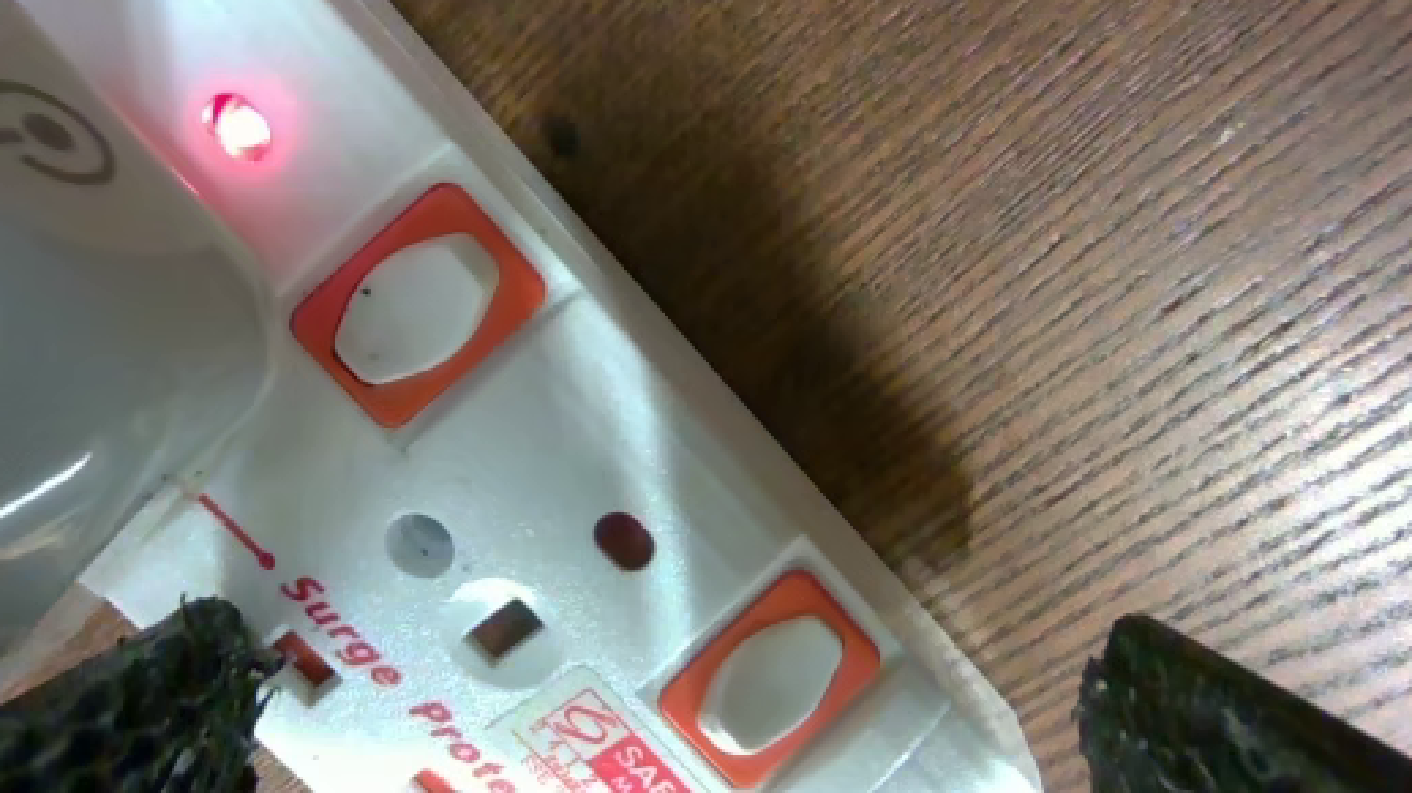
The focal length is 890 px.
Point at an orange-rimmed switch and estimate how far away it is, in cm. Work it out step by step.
Position in the image: (778, 674)
Edges: (699, 746), (844, 614)
Span in the image = sqrt((844 - 699)**2 + (746 - 614)**2) = 196 px
Physical span ~ 2.1 cm
Depth = focal length * physical span / span in the image = 890 * 2.1 / 196 = 9.5 cm
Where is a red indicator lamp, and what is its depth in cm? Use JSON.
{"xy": [238, 126], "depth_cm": 8.3}
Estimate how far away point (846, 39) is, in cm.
9.8
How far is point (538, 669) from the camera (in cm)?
9.4
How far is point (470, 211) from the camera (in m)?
0.088
